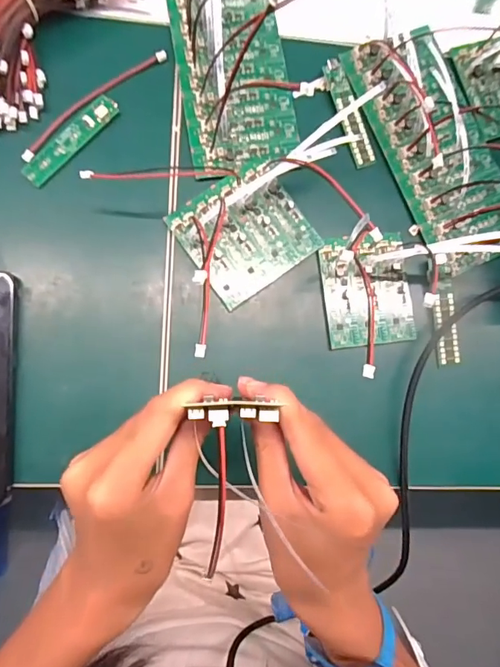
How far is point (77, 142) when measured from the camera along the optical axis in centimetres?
34.2

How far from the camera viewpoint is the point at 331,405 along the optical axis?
351 mm

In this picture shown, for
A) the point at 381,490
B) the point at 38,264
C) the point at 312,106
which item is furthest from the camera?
the point at 312,106

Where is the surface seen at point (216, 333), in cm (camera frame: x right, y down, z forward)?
(-2.5, 0.0, 34.2)

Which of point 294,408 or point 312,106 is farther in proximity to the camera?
point 312,106

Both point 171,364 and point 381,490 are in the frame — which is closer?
point 381,490

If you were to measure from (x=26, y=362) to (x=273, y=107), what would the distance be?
26.3 cm

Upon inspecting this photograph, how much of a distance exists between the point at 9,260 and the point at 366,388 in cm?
27.5

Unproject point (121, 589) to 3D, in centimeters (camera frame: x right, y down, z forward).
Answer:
(-6.2, 12.3, 22.4)

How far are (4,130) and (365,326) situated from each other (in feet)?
0.98

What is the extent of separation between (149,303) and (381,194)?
201 millimetres

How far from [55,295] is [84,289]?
0.79 inches

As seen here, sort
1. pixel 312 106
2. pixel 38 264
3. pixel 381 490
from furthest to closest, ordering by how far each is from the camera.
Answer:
pixel 312 106, pixel 38 264, pixel 381 490

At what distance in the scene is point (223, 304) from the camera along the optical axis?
0.34m

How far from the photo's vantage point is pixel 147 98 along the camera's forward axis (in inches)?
13.94

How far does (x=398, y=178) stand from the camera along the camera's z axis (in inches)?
14.40

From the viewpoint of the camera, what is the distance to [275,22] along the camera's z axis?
36.7 centimetres

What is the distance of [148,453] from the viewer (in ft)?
0.67

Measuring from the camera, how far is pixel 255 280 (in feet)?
1.13

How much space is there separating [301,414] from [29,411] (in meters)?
0.20

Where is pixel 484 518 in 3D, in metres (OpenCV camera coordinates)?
(0.568, 0.447, 1.132)

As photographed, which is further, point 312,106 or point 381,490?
point 312,106

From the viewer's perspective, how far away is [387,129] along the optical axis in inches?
14.40
